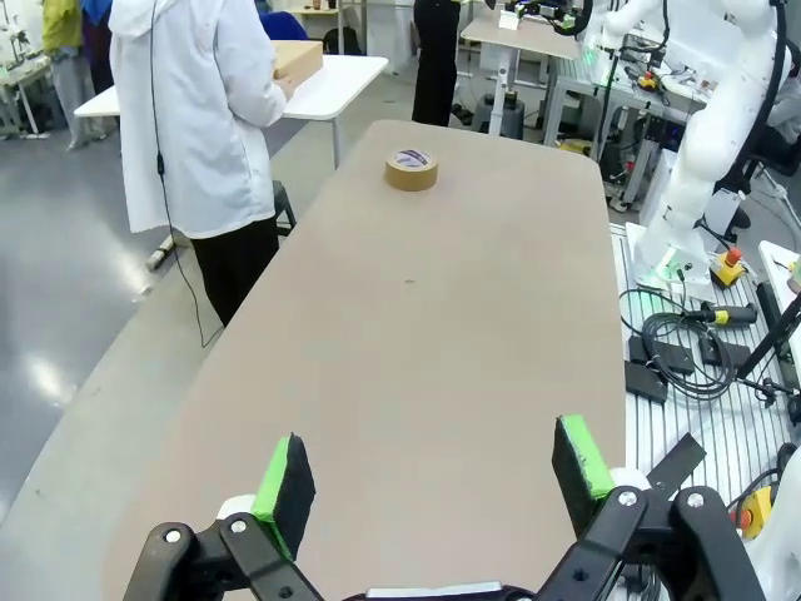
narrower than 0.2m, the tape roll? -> yes
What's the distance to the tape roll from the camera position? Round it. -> Close to 0.88m.
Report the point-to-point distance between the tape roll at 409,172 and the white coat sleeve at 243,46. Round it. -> Close to 0.43m.
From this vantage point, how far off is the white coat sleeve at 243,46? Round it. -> Its depth is about 0.78m.
